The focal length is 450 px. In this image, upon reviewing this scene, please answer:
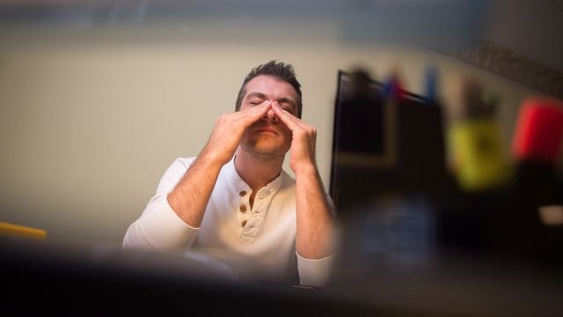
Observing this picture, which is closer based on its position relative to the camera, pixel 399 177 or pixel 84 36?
pixel 399 177

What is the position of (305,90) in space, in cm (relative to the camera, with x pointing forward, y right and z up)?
(66, 4, 10)

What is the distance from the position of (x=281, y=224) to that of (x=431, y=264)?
8.4 inches

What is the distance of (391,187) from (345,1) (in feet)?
0.97

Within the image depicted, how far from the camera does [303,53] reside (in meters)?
0.68

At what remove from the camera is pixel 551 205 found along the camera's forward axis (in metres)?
0.60

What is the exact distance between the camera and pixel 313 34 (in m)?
0.69

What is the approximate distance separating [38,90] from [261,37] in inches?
15.6

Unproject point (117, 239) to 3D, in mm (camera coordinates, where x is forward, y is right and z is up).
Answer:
(669, -246, -122)

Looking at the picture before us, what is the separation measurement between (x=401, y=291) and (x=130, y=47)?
1.85 ft

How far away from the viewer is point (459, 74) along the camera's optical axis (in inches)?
24.9

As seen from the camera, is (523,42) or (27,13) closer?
(523,42)

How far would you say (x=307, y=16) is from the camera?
0.70m

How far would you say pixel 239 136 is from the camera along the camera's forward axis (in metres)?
0.67

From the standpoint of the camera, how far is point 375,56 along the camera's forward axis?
0.66 metres

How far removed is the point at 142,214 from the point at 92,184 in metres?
0.11

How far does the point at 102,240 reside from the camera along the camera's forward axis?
673 millimetres

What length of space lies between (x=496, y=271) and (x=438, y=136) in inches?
7.7

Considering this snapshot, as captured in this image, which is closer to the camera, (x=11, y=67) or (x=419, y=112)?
(x=419, y=112)

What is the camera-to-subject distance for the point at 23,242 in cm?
69

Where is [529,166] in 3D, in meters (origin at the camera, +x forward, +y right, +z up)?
(0.60, 0.33, -0.01)
